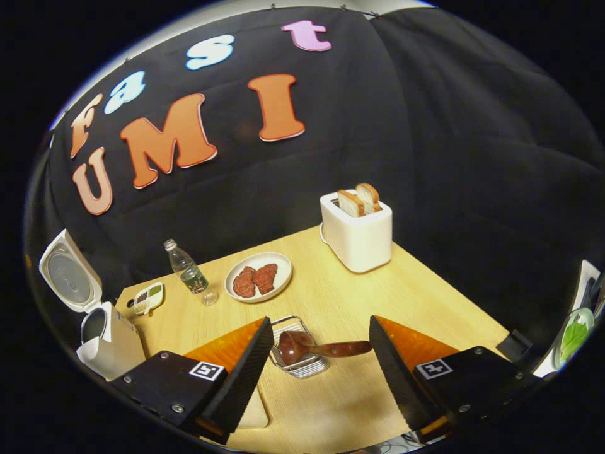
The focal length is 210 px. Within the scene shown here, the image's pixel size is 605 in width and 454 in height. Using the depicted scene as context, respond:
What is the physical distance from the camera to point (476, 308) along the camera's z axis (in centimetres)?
24.7

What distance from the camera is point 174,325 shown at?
41.1cm

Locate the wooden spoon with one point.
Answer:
(324,347)

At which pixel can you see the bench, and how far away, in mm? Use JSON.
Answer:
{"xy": [355, 296], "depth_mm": 394}

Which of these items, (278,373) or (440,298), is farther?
(440,298)

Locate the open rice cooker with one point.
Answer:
(103, 334)

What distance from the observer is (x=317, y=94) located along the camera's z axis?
0.572 m

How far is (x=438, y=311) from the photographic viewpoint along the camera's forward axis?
11.24 inches

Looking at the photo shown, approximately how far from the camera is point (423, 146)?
2.103 ft

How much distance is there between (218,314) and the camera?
1.434 feet

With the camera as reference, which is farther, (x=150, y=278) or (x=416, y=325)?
(x=150, y=278)

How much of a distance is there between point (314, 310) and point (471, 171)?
69.2 cm

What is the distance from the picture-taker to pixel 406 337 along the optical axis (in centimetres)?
9.5

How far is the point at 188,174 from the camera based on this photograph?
23.57 inches

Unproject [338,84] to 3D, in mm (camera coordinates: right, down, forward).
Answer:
(118, -600, 562)

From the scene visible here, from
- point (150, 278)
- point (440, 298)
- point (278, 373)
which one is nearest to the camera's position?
point (278, 373)

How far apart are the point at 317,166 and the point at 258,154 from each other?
219 millimetres

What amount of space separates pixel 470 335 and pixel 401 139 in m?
0.816

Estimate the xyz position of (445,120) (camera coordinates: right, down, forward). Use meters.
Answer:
(0.495, -0.437, 0.487)

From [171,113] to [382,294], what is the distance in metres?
0.869
